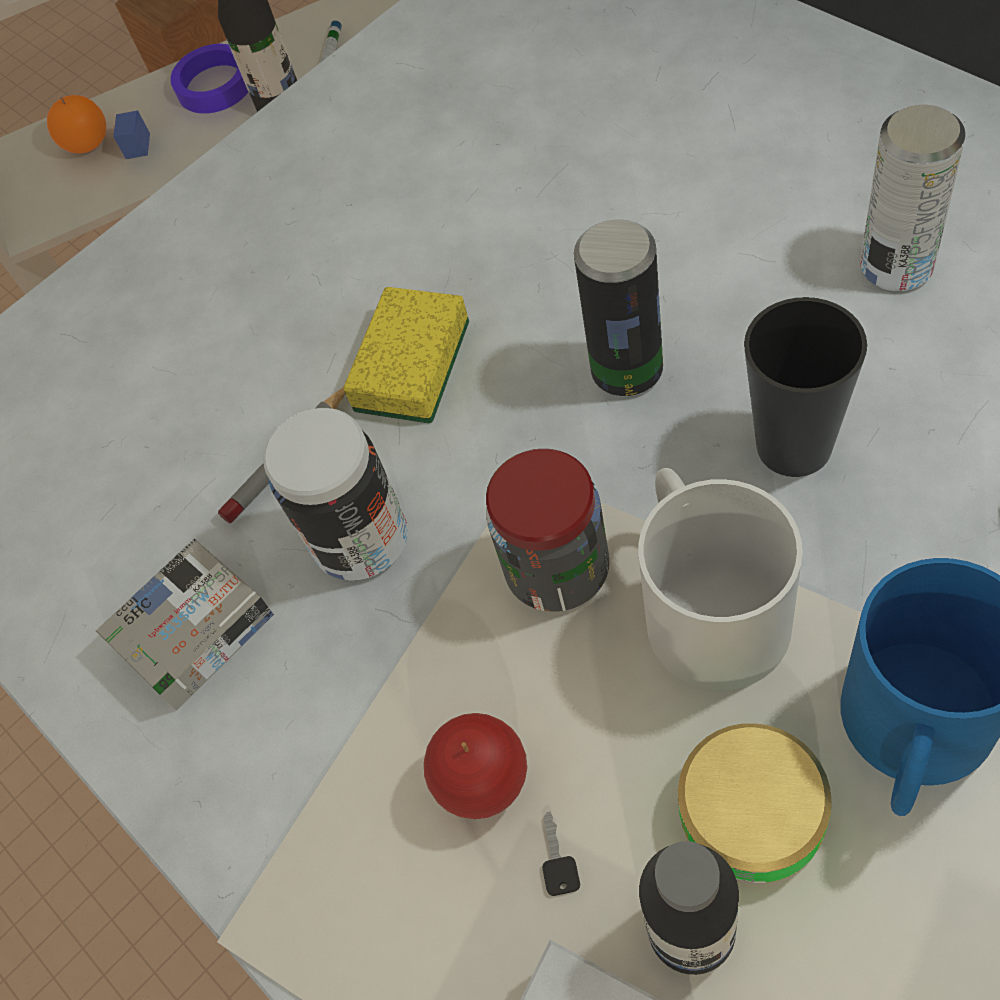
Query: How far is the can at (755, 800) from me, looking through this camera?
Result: The distance between the lens and the can at (755, 800) is 26.1 in.
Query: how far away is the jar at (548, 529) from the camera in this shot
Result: From where the picture was taken, the jar at (548, 529) is about 27.5 in away.
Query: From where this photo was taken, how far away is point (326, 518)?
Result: The distance from the camera to point (326, 518) is 29.1 in.
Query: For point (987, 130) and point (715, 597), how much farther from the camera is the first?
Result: Compared with point (715, 597), point (987, 130) is farther from the lens by 6.9 in.
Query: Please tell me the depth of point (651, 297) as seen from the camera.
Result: The estimated depth of point (651, 297) from the camera is 30.7 in.
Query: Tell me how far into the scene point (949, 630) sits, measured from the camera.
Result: Point (949, 630) appears at a camera distance of 27.5 in.
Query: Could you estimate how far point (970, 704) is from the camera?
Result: The distance from the camera to point (970, 704) is 27.7 in.
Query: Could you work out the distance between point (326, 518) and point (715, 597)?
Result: Between point (326, 518) and point (715, 597), the distance is 10.0 in.
